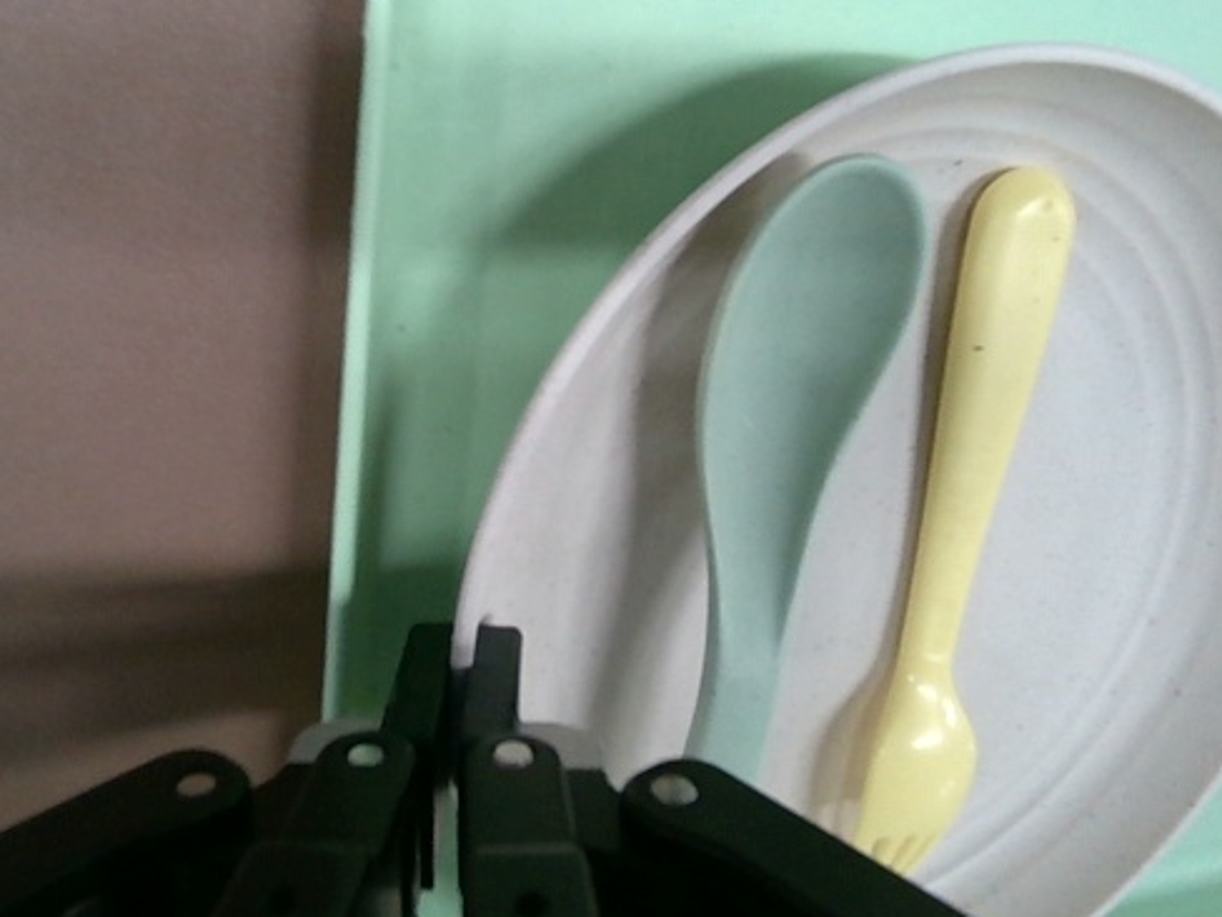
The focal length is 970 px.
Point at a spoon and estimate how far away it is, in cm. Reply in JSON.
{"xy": [820, 294], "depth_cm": 15.4}
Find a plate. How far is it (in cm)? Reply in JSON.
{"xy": [1143, 595], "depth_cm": 21.2}
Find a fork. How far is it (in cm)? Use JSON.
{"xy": [1020, 231], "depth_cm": 16.7}
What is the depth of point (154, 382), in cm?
15.0
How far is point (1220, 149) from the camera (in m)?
0.167
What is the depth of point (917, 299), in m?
0.161
